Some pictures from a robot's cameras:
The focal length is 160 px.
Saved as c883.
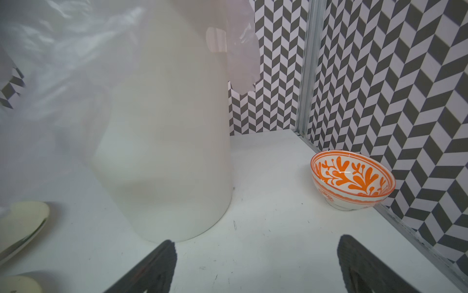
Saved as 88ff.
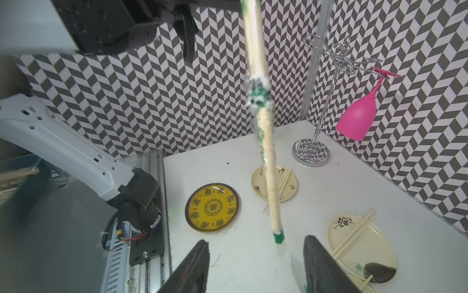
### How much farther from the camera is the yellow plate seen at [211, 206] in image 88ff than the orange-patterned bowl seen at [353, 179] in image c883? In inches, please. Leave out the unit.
7.7

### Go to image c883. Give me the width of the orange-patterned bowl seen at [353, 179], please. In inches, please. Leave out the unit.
4.7

